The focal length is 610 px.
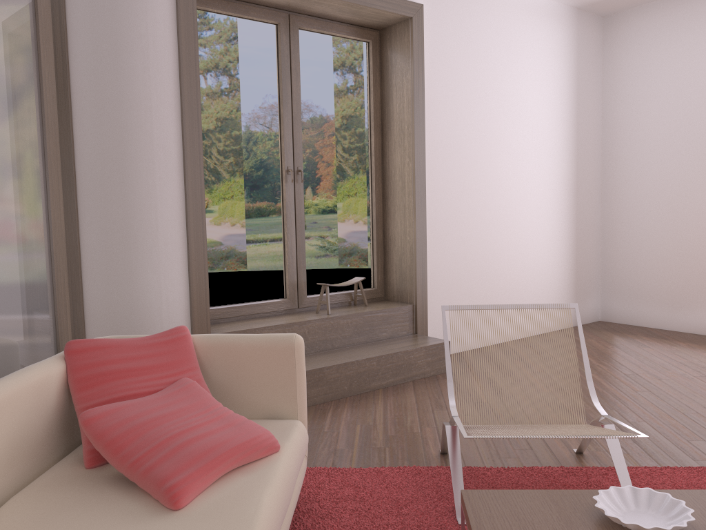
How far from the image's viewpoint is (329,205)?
490 centimetres

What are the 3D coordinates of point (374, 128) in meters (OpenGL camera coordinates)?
(0.18, 1.14, -5.11)

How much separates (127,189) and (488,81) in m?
3.30

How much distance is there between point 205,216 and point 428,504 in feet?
7.26

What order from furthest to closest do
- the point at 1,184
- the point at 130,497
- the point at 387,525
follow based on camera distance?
the point at 387,525 > the point at 1,184 > the point at 130,497

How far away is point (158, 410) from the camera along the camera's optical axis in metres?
2.00

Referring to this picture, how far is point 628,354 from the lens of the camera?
5151mm

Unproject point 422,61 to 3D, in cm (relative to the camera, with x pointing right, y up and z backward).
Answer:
(56, 163, -489)

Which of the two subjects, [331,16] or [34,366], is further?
[331,16]

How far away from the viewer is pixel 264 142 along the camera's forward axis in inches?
178

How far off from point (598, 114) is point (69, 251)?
5.36 meters

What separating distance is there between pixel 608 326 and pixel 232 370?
506 centimetres

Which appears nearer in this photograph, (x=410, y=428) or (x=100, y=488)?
(x=100, y=488)

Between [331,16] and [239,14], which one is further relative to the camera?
[331,16]

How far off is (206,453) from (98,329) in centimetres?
225

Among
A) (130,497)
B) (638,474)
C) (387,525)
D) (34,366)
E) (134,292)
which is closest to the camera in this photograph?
(130,497)

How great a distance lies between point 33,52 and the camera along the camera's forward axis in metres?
2.45

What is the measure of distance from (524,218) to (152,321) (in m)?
3.62

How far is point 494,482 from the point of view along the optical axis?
9.03 ft

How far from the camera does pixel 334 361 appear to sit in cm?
415

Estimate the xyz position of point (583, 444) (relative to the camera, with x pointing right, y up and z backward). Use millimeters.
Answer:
(1137, -885, -3013)

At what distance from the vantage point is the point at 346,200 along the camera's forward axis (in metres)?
5.00

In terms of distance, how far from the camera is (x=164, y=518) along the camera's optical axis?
5.37 ft
